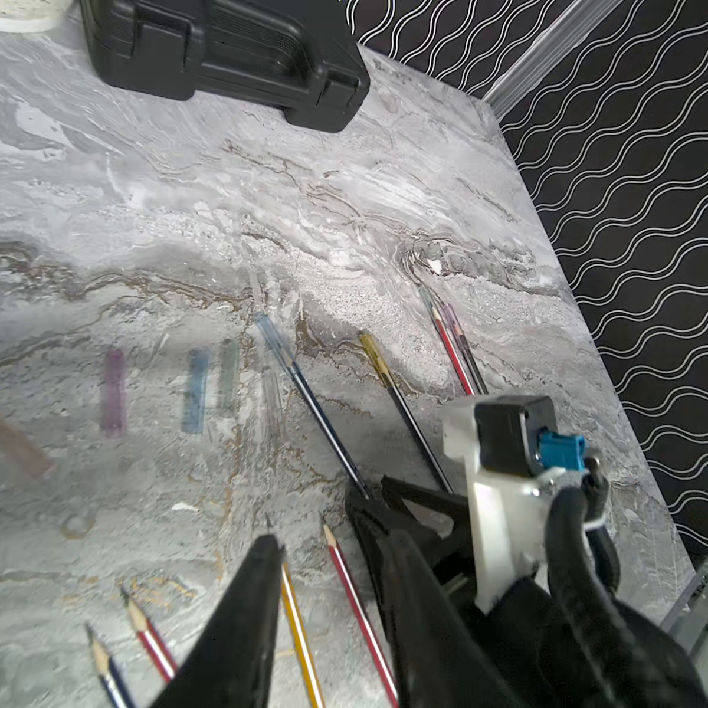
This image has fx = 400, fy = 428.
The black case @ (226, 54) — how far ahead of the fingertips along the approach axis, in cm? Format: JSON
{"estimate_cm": 30.4}
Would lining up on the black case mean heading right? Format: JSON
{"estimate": false}
